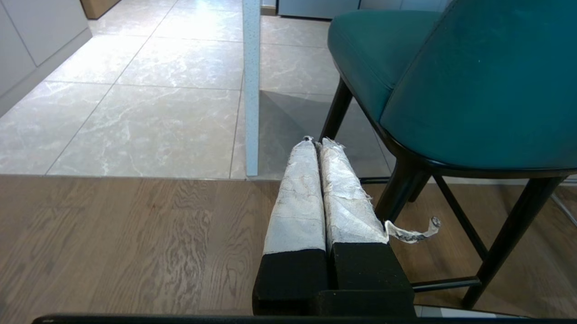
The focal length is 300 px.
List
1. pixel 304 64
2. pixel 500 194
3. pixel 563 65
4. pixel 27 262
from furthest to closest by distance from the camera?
pixel 304 64 → pixel 500 194 → pixel 27 262 → pixel 563 65

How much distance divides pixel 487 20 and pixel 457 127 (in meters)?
0.112

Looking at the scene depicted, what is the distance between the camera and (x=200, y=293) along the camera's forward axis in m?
0.746

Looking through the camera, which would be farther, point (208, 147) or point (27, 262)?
point (208, 147)

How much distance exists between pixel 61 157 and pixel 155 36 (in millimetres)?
1079

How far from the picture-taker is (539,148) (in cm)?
32.9

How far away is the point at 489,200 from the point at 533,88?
3.200 ft

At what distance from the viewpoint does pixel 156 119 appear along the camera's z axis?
4.014ft

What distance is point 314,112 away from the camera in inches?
54.19

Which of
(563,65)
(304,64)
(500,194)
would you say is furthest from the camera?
(304,64)

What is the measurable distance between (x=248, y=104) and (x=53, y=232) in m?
0.655

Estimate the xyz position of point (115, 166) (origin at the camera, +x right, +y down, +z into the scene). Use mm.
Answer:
(-594, 14, 1017)

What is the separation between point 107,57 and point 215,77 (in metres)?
0.594

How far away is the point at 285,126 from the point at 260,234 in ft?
1.777

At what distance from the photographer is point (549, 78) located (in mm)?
255

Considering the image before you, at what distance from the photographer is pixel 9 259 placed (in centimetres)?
75.8

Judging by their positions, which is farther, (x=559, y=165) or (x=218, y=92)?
(x=218, y=92)

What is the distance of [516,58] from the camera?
24.9cm

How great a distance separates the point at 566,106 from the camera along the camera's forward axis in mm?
276

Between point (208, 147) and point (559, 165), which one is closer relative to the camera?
point (559, 165)

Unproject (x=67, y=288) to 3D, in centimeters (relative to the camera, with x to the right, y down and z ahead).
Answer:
(-54.5, 31.2, 72.2)

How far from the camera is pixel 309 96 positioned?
4.831 ft

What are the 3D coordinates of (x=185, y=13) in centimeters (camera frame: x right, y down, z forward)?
(-73.5, -106.4, 212.4)
